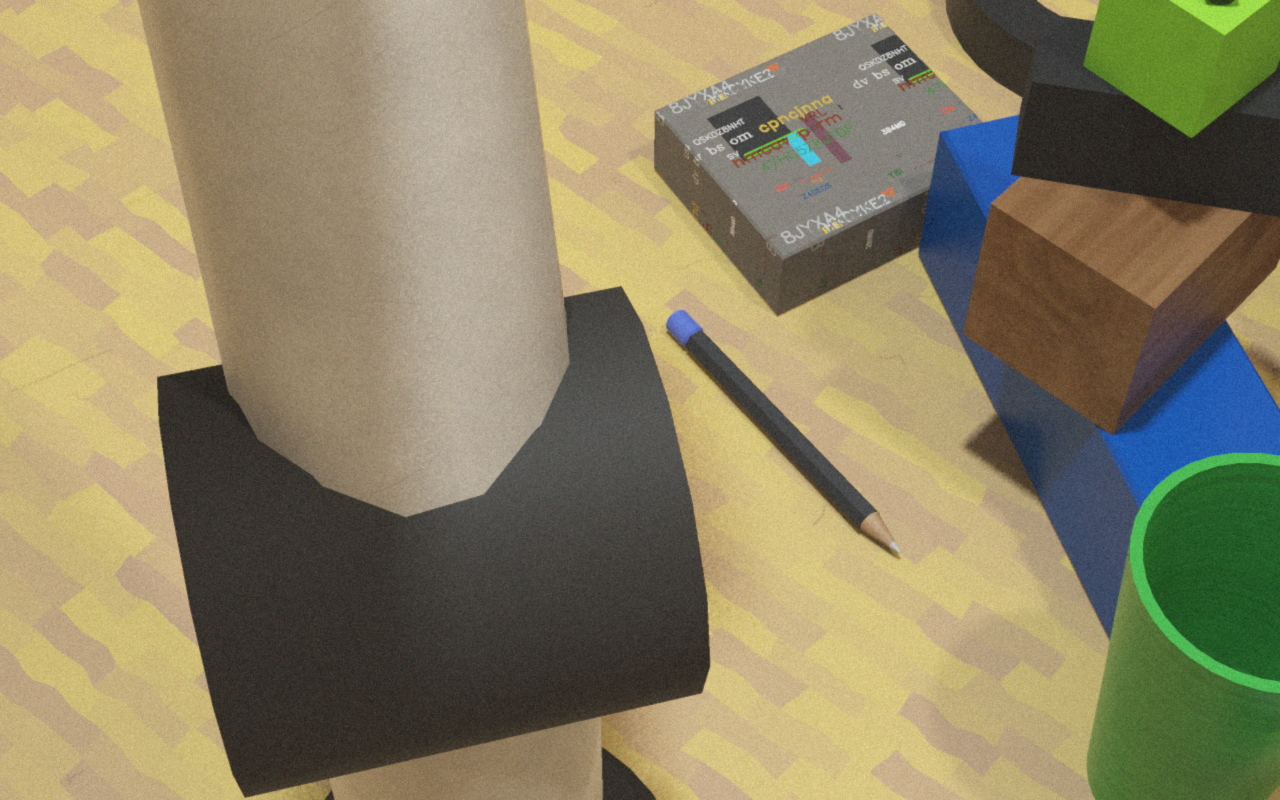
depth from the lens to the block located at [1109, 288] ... 50.8 centimeters.
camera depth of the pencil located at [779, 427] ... 61.0 centimeters.
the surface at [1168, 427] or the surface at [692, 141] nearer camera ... The surface at [1168, 427].
